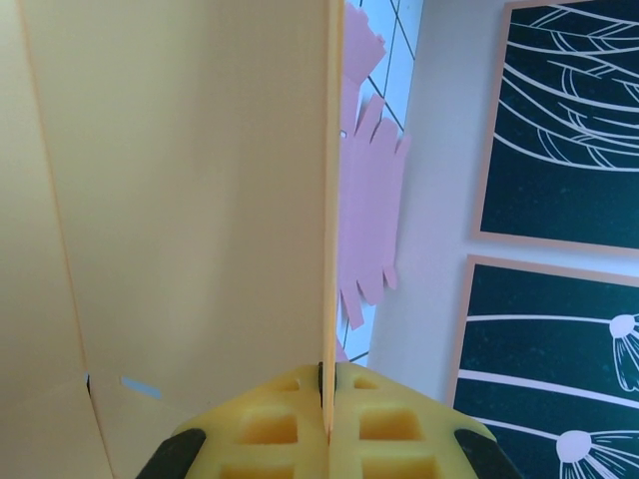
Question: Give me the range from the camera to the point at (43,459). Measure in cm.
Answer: 15.9 cm.

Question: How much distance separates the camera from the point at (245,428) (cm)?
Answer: 6.8 cm.

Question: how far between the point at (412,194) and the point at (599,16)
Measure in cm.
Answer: 31.2 cm.

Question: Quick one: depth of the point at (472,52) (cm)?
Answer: 54.2 cm.

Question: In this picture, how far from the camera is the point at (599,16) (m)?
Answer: 0.487 m.

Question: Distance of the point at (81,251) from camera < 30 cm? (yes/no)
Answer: Yes.

